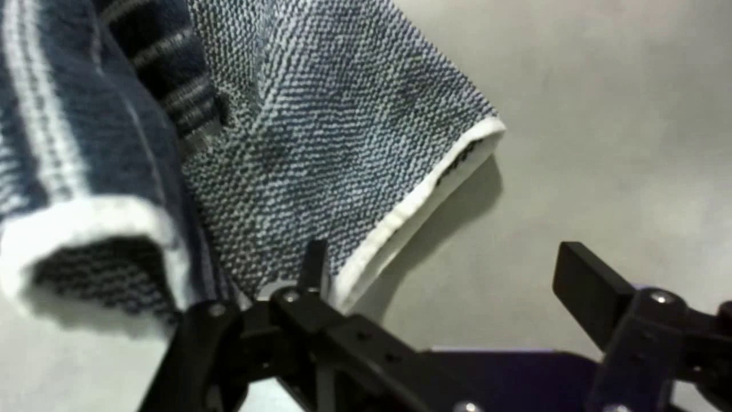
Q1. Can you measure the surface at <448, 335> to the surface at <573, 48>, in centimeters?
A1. approx. 16.8 centimetres

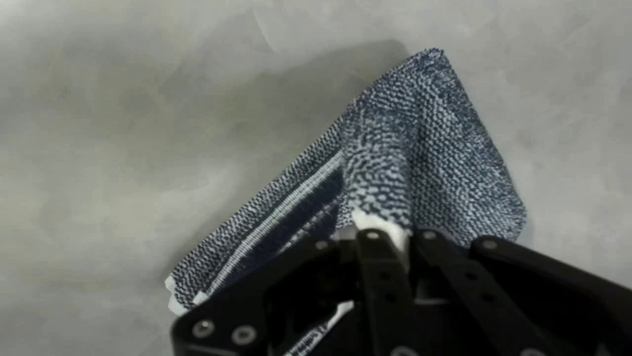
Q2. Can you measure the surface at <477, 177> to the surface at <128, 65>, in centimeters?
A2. approx. 22.8 centimetres

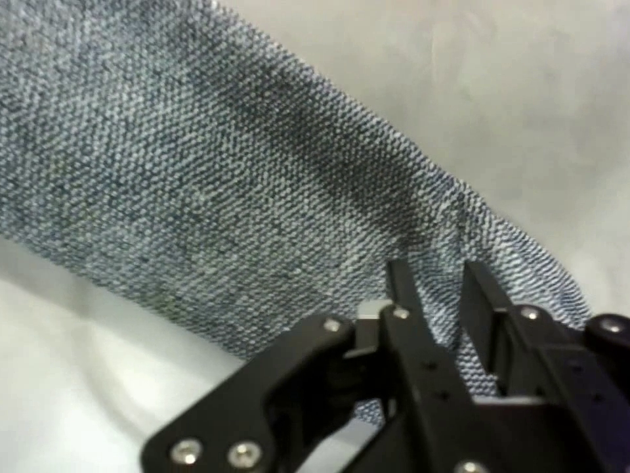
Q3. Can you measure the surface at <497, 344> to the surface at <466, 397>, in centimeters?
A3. approx. 5.4 centimetres

